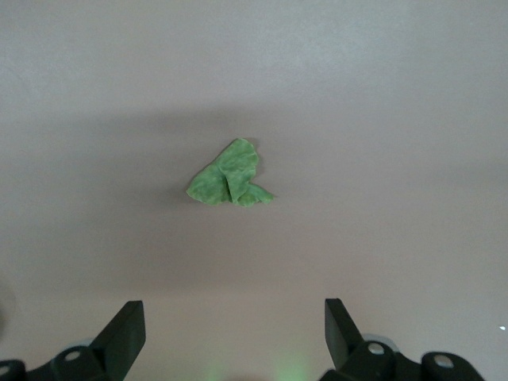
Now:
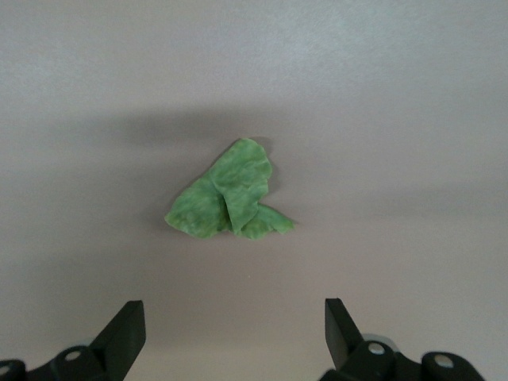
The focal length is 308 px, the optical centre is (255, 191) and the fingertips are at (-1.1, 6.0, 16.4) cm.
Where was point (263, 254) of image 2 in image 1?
[252, 218]
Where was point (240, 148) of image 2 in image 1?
[237, 144]
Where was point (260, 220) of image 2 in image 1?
[250, 193]
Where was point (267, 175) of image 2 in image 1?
[255, 163]
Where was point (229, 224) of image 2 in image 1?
[229, 196]
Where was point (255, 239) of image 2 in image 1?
[247, 206]
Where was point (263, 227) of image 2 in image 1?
[252, 198]
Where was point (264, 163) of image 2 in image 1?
[253, 155]
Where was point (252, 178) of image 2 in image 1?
[245, 165]
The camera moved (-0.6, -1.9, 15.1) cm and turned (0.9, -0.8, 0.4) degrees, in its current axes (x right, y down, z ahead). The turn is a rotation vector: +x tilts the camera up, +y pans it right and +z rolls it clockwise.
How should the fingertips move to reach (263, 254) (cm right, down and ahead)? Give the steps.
Match in image 1: (252, 218)
Lens distortion: small
Corrected for the turn = (252, 218) rotated by (-0.9, 0.8, -0.4) degrees = (257, 223)
Parallax in y = 223 - 254 = -31 px
Pixels from centre = 223 - 191 = 32 px
Depth = (focal length · move down - pixels from centre · move ahead) / parallax = (308 · (-1.9) - 32 · 15.1) / (-31) = (-585.2 - 483.2) / (-31) = -1068.4 / (-31) = 34.5 cm
Right of the camera = (x - centre x) · depth / focal length = (263 - 255) · 34.5 / 308 = 0.9 cm
Down from the camera = (y - centre y) · depth / focal length = (254 - 191) · 34.5 / 308 = 7.1 cm
Offset = (right, down, depth) - fingertips = (0.9, 7.1, 34.5) - (-1.1, 6.0, 16.4) = (2.0, 1.1, 18.1) cm
Between the fingers? no
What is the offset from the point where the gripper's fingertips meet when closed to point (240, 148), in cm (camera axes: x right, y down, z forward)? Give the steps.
Match in image 1: (237, 144)
Lens distortion: small
Corrected for the turn = (237, 144) rotated by (-0.9, 0.8, -0.4) degrees = (241, 149)
Parallax in x = 241 - 240 = 1 px, too small to triangulate
Depth by eye ≈ 29.3 cm
Right of the camera = (x - centre x) · depth / focal length = (240 - 255) · 29.3 / 308 = -1.4 cm
Down from the camera = (y - centre y) · depth / focal length = (148 - 191) · 29.3 / 308 = -4.1 cm
Offset = (right, down, depth) - fingertips = (-1.4, -4.1, 29.3) - (-1.1, 6.0, 16.4) = (-0.3, -10.1, 12.9) cm
Between the fingers? no
